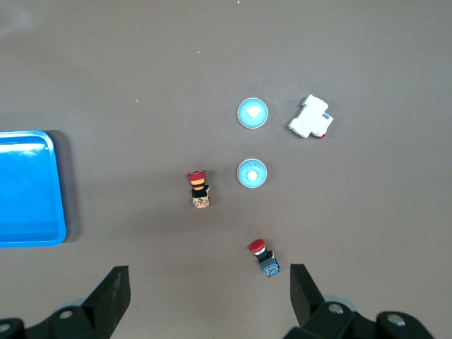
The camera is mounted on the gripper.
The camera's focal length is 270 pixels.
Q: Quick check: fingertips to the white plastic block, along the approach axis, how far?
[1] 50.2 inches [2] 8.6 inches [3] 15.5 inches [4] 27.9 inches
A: 3
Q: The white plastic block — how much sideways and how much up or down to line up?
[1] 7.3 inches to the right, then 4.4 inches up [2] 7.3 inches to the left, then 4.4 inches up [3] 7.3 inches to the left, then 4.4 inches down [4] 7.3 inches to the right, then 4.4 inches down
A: 1
